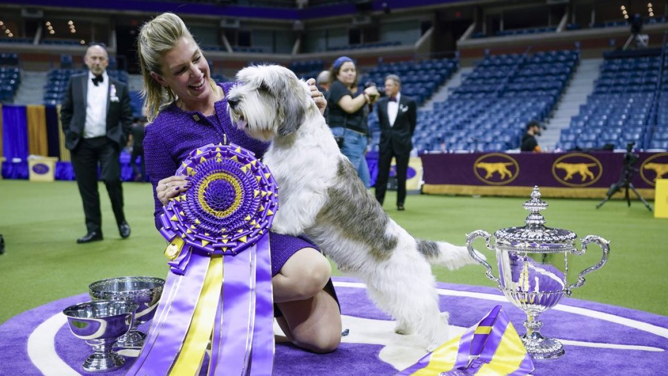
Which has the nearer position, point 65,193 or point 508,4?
point 65,193

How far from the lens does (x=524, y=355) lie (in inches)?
88.4

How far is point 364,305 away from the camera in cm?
326

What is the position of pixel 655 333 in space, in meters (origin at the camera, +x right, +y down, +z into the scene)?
(1.48, 0.67, 2.67)

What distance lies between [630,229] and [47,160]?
14.0 m

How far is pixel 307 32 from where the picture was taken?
27281 millimetres

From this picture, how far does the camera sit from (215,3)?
2530 centimetres

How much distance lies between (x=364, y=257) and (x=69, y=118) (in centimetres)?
407

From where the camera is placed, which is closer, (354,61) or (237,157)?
(237,157)

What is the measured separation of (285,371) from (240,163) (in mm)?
854

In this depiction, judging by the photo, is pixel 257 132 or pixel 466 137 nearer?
pixel 257 132

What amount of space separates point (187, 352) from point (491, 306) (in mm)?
1755

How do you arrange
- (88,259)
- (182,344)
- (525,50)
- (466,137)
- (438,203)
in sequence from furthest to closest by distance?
(525,50) → (466,137) → (438,203) → (88,259) → (182,344)

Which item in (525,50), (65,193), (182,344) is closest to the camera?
(182,344)

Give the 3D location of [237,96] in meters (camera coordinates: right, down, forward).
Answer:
(-0.38, -0.36, 2.29)

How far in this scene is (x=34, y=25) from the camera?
24312 millimetres

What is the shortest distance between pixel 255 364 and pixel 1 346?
4.19 feet

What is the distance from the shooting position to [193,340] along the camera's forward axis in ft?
7.18

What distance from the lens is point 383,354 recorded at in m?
2.50

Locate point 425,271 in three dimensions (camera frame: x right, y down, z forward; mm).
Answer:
(380, 346, 2402)

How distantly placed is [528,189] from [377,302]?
7845 millimetres

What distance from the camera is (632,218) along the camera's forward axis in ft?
23.1

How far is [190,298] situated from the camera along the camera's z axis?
2.24 metres
